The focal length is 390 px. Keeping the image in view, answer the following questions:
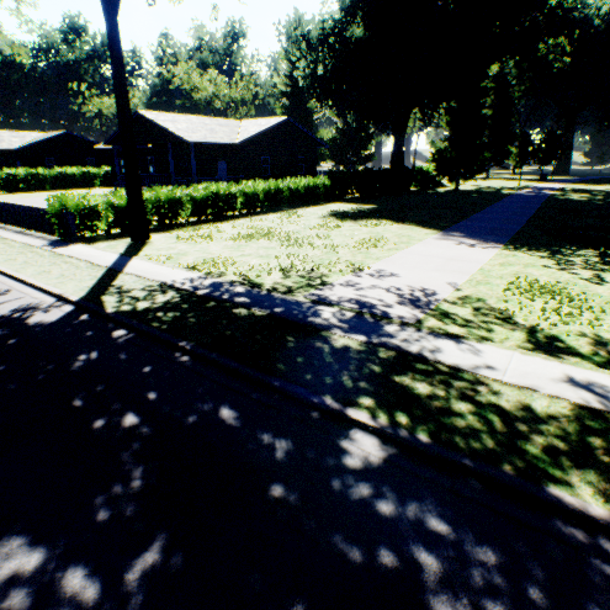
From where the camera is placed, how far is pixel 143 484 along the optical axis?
4377 mm

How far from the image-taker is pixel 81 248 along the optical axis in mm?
15193

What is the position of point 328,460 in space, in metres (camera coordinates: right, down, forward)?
(0.27, 1.82, 4.73)

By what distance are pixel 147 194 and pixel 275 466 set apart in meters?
17.9

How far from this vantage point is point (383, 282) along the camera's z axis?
1116 cm

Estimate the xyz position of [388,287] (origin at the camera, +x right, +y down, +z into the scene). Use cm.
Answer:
(227, -49, 1074)

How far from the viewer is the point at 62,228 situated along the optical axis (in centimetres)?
1687

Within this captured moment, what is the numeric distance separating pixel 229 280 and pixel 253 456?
6976 mm

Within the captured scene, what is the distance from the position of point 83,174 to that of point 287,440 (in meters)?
51.9

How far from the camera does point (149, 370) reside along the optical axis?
6.70m

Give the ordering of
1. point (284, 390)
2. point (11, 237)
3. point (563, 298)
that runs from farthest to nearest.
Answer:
point (11, 237)
point (563, 298)
point (284, 390)

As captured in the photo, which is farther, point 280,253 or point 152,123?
point 152,123

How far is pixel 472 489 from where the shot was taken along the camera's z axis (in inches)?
170

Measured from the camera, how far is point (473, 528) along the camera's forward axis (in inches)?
153

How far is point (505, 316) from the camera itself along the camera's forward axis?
8827mm

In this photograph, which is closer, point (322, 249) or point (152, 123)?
point (322, 249)

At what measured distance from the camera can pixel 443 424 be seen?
5.15 metres

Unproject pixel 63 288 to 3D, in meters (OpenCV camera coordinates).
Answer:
(-6.42, -0.44, 10.46)

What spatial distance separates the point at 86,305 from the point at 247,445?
21.2 ft

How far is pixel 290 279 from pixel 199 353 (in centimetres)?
501

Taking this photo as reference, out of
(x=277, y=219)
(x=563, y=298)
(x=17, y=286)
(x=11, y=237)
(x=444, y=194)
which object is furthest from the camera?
(x=444, y=194)

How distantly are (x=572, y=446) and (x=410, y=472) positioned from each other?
200 cm

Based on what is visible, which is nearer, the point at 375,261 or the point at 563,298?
the point at 563,298
